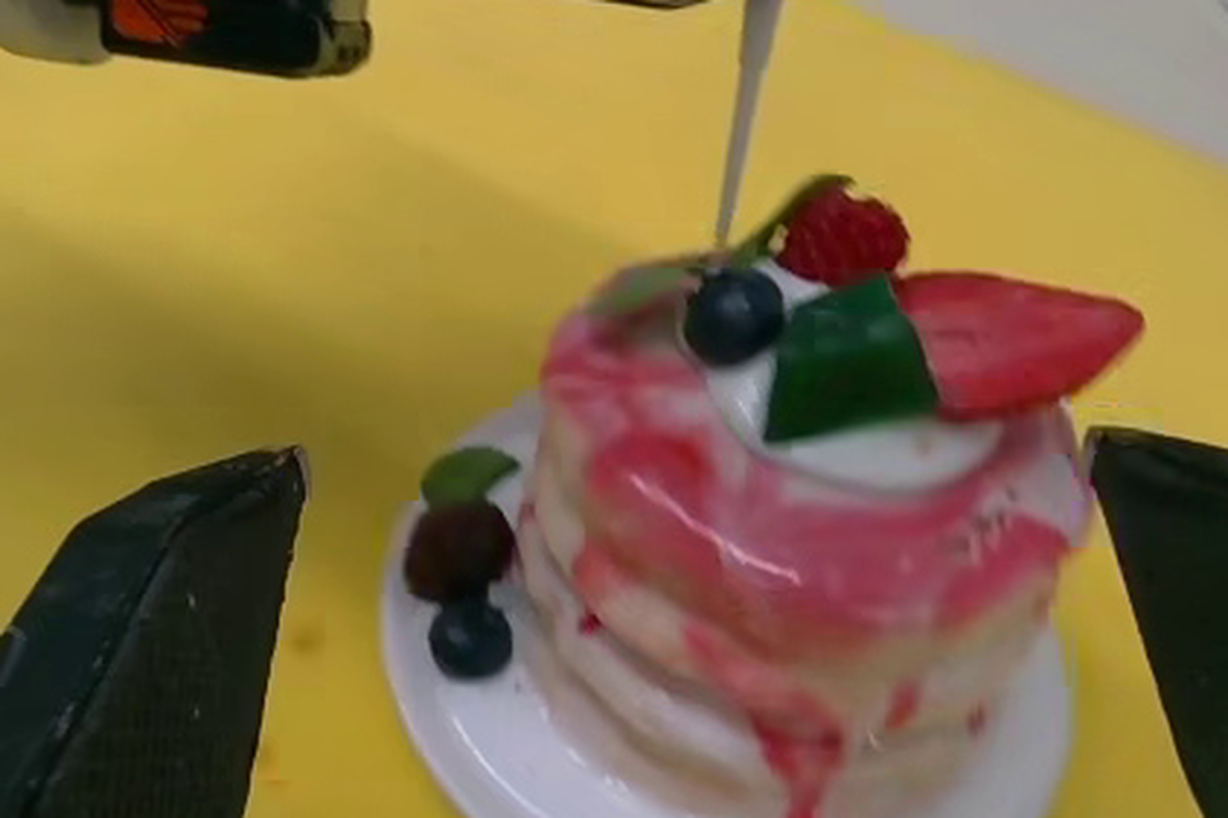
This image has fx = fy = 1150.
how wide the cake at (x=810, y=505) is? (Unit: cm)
7.8

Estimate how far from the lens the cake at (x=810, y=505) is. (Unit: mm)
150

